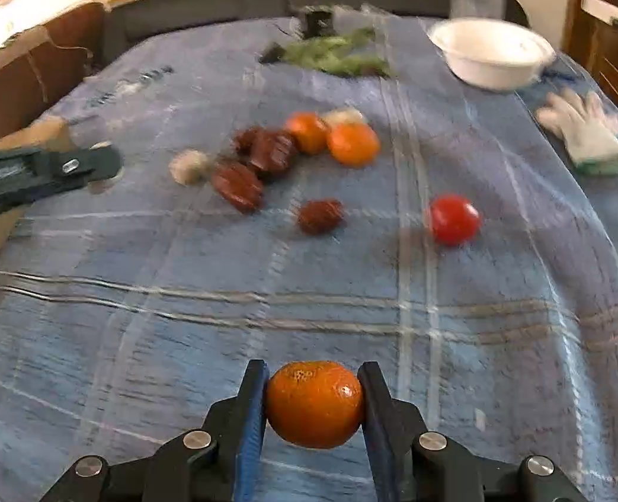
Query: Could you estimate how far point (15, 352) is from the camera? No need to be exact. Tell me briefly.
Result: Approximately 18 cm.
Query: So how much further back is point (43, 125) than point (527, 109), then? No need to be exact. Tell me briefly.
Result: Approximately 5 cm.
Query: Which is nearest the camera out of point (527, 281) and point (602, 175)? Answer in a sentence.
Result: That would be point (527, 281).
